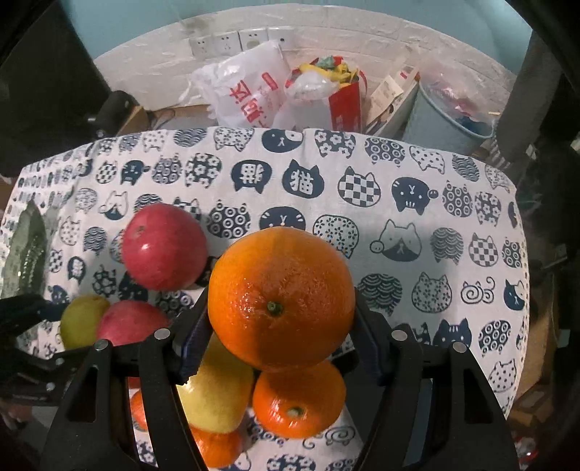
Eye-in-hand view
| point (232, 228)-point (257, 86) closer to camera | Point (232, 228). |
| point (436, 288) distance from viewpoint | 6 inches. |
| estimated depth of point (456, 188) | 7 inches. |
| measured depth of point (463, 295) | 6 inches. |
| depth of point (306, 310) | 3 inches. |
| point (469, 222) depth | 6 inches. |
| measured distance point (232, 228) to point (257, 86) | 20 inches. |
